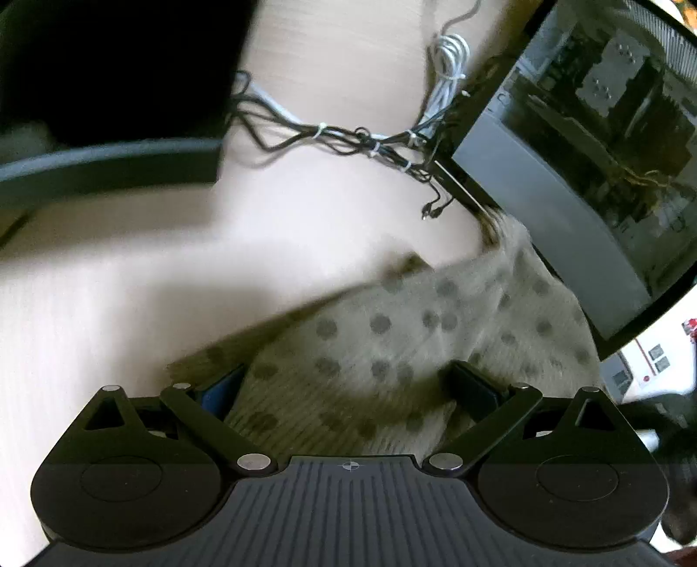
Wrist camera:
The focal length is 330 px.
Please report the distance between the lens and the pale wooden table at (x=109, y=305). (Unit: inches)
5.6 in.

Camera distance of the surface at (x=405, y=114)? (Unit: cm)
39.5 cm.

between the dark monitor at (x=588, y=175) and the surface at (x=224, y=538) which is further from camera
The dark monitor at (x=588, y=175).

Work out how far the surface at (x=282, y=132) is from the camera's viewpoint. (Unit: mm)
300 mm.

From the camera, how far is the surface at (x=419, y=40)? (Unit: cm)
30.4 cm.

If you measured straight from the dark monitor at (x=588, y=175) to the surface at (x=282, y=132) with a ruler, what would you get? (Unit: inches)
13.3 in.

